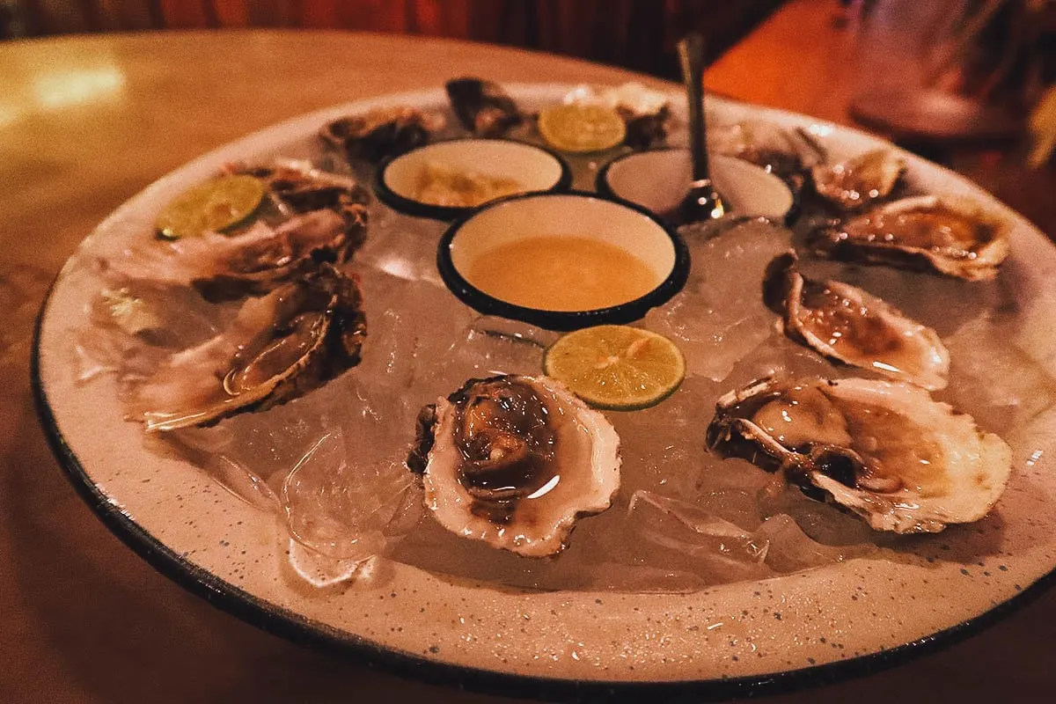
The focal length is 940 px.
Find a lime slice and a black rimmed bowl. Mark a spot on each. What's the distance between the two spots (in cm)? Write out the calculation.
Lime slice: at (617, 366), depth ≈ 27.4 cm
Black rimmed bowl: at (563, 225), depth ≈ 36.9 cm
Difference in the image plane ≈ 5.5 cm
Depth difference = 36.9 − 27.4 = 9.5 cm
Straight-line distance = √(difference in the image plane² + depth difference²) = √(5.5² + 9.5²) = 11.0 cm
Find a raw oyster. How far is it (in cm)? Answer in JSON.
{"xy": [868, 449], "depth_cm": 26.1}
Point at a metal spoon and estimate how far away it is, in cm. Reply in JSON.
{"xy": [695, 94], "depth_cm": 40.3}
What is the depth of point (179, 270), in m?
0.313
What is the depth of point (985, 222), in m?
0.339
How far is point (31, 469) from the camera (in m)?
0.279
